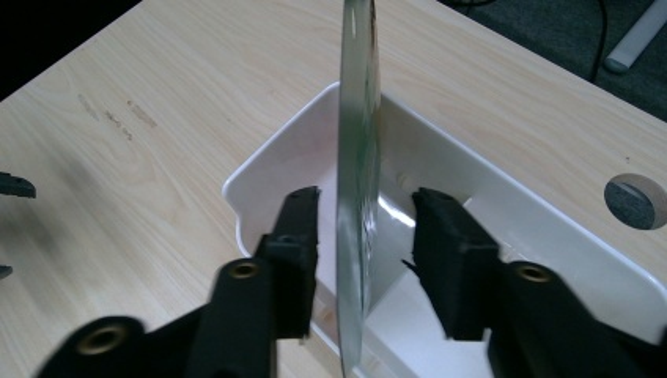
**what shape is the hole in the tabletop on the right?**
The hole is round.

**I want to know how far the tray at (260, 166) is from the camera. Use centimeters. Answer in a sentence.**
The tray at (260, 166) appears at a camera distance of 23.2 centimeters.

**how far behind the point at (228, 334), depth-wise, is the point at (293, 37)? Use centimeters. Answer in a sentence.**
From the camera, the point at (293, 37) is more distant than the point at (228, 334) by 33.0 centimeters.

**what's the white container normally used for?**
It's normally used for holding or storing things.

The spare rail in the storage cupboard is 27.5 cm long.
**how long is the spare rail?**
The spare rail is 27.5 cm long.

**Checking: how far is the point at (406, 249) from my camera right now? Use centimeters. Answer in a sentence.**
The camera sees the point at (406, 249) at a depth of 28.2 centimeters.

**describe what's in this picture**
Two black gripper fingers are on either side of a thin, shiny, pale greenish object seen edge-on, above a white plastic bin on a light wood-grain table.

